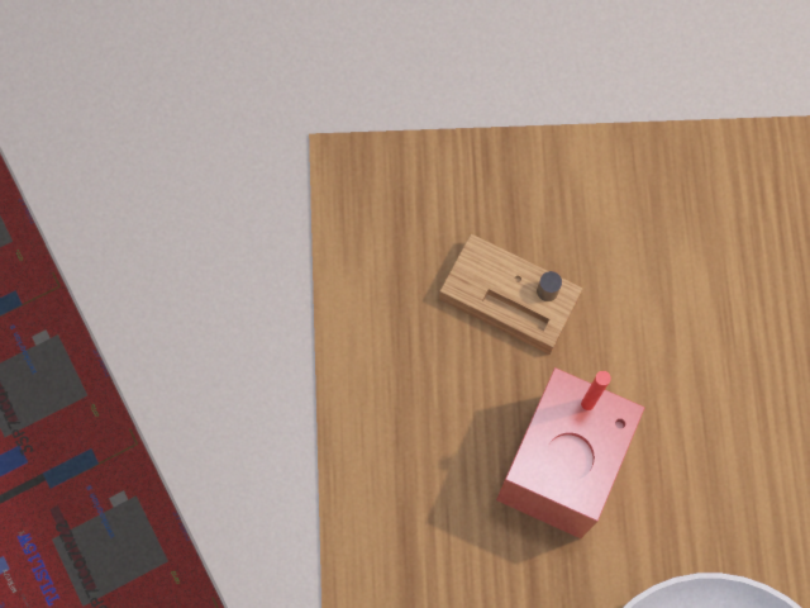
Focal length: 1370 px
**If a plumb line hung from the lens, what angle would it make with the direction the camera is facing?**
~18°.

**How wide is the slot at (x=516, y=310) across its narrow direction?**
~1 centimetre.

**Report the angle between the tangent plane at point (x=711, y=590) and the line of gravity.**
~28°.

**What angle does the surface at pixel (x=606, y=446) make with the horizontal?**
~0°.

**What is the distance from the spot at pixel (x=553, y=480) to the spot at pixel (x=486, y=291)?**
~15 centimetres.

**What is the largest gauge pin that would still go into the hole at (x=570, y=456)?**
~3 centimetres.

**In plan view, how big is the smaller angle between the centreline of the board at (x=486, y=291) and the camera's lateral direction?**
~27°.

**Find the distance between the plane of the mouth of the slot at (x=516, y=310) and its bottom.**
~1 centimetre.

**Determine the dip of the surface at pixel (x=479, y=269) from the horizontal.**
~0°.

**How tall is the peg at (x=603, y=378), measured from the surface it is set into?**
~6 centimetres.

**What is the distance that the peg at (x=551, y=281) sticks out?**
~2 centimetres.

